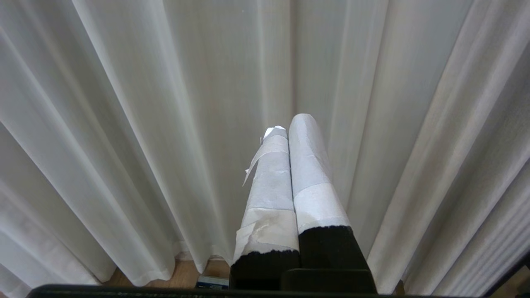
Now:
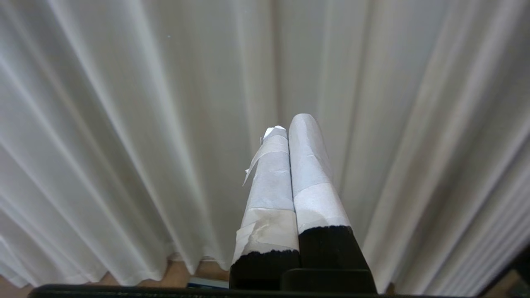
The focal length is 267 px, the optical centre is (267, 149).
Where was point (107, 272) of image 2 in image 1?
[115, 272]
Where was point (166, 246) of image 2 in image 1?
[174, 245]
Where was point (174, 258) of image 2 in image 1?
[182, 257]
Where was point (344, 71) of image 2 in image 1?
[361, 71]
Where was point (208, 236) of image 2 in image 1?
[218, 235]
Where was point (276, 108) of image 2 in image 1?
[291, 108]
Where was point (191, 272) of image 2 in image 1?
[200, 271]
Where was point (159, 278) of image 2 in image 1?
[167, 277]
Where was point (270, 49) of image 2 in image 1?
[288, 49]
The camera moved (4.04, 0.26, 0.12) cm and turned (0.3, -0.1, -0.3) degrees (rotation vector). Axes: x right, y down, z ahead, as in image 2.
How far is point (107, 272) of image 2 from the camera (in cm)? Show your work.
Match in image 1: (115, 272)
Lens distortion: small
With the camera's turn undone = (115, 272) rotated by (-0.3, 0.1, 0.3) degrees = (115, 273)
Shift in x = 115 - 107 = 8 px, too small to triangulate
Depth ≈ 120.9 cm
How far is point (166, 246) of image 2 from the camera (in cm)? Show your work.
Match in image 1: (174, 245)
Lens distortion: small
With the camera's turn undone = (174, 245) rotated by (-0.3, 0.1, 0.3) degrees = (174, 246)
Shift in x = 174 - 166 = 8 px, too small to triangulate
Depth ≈ 120.8 cm
